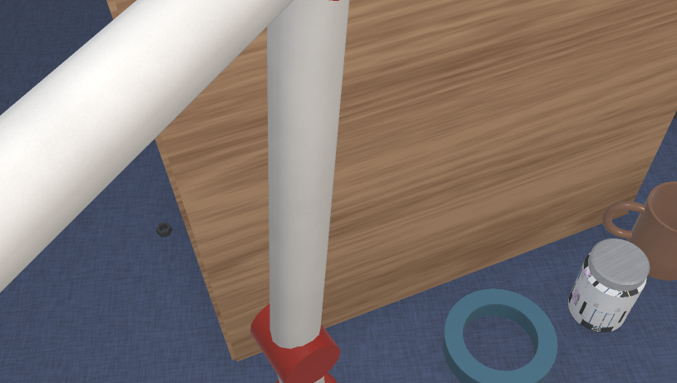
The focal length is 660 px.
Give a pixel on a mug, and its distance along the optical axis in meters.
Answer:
[657,236], 0.699 meters

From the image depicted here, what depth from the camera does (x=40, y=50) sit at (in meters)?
1.057

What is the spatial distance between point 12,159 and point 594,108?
0.535 metres

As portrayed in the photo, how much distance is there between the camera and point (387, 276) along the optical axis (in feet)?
2.251

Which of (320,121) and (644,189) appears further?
(644,189)

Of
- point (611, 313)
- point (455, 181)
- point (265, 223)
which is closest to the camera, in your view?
point (265, 223)

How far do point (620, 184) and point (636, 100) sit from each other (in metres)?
0.138

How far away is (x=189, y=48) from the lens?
9.27 inches

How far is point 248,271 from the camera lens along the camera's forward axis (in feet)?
1.923

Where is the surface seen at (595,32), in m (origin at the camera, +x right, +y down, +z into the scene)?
(0.209, -0.129, 0.536)

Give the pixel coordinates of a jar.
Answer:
(608, 285)

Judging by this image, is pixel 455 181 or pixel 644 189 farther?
pixel 644 189

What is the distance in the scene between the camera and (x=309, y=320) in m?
0.491

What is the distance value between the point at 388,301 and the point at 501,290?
0.121 metres

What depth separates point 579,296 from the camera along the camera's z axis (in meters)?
0.680

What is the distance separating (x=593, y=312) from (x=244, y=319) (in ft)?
1.158

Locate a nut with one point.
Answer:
[162,227]

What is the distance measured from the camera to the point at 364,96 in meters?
0.487

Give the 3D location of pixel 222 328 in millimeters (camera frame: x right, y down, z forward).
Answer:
(-113, 134, 643)

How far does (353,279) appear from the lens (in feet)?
2.181
